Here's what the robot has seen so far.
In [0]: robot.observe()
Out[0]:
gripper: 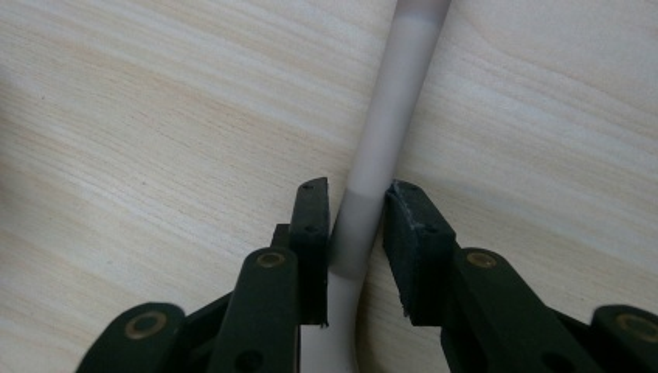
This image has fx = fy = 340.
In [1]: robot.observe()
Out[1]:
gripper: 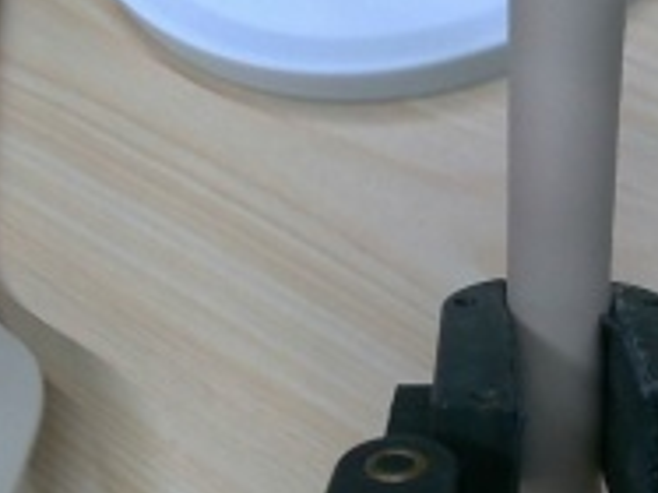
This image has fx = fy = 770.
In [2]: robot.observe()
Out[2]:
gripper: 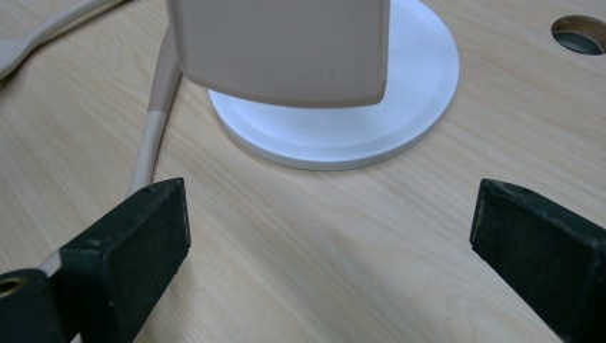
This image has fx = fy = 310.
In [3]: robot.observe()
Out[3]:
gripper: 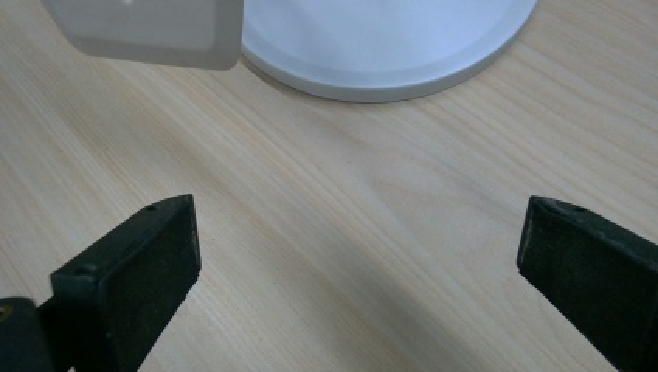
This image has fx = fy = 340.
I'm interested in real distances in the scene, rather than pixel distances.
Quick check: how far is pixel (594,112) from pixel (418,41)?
10.3 cm
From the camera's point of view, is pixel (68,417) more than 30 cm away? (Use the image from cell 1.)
Nope
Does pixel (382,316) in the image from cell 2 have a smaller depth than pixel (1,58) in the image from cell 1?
Yep
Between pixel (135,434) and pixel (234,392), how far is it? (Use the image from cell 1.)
2.6 cm
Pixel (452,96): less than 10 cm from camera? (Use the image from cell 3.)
Nope
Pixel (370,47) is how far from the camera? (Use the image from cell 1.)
20.9 cm
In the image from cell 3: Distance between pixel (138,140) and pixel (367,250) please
14.7 cm
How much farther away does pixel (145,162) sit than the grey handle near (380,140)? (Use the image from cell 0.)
3.9 cm
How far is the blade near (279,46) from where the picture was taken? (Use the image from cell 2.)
12.9 cm
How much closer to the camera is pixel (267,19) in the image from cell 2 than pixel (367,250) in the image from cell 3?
4.1 cm
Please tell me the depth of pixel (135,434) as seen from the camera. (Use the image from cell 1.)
19.9 cm
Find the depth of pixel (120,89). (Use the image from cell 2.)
28.1 cm
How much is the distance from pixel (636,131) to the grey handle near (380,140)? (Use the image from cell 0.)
8.8 cm
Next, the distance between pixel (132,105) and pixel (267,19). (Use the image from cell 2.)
20.0 cm
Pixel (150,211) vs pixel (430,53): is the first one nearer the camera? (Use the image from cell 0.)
Nope
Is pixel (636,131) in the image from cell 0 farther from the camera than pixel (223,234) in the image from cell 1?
Nope
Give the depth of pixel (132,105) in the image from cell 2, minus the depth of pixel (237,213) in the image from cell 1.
5.7 cm
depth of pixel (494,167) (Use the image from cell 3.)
17.5 cm
